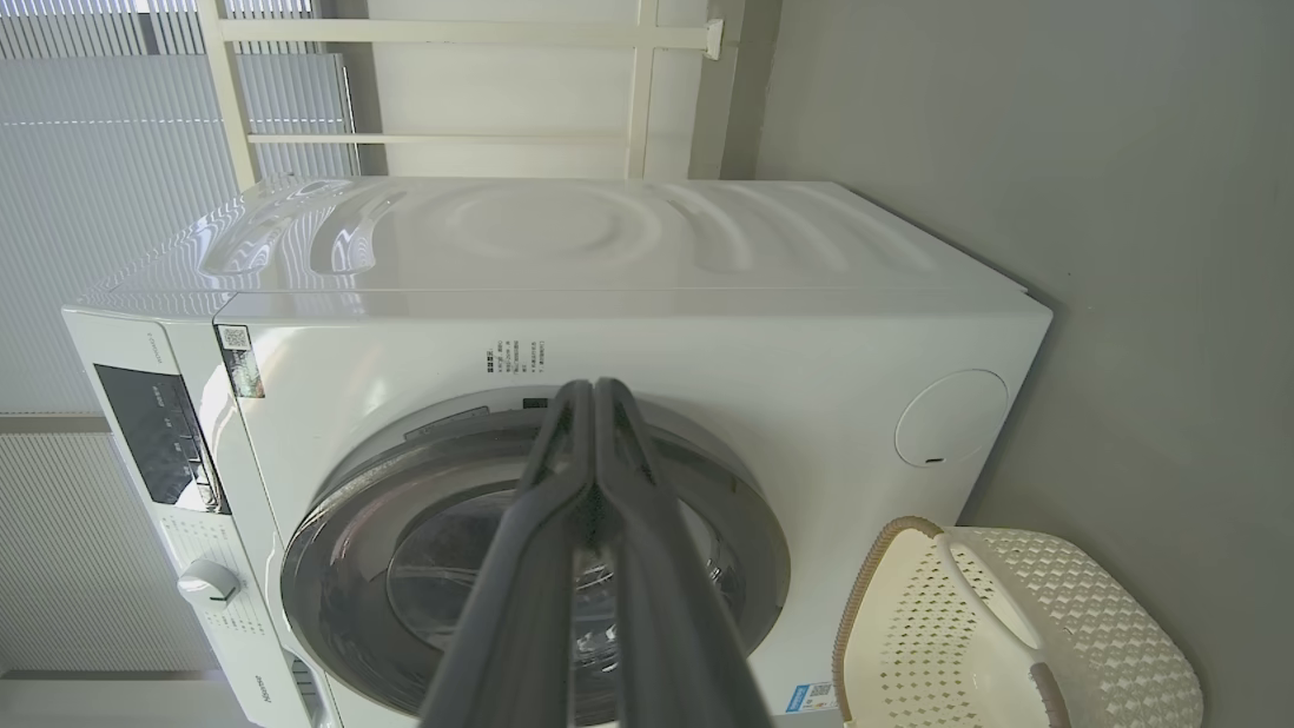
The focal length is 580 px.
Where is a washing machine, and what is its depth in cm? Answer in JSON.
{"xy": [332, 349], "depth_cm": 41.4}
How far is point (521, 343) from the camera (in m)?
0.422
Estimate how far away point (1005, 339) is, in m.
0.452
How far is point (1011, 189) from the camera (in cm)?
51.9
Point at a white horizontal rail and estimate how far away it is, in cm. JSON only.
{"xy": [678, 40], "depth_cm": 99.0}
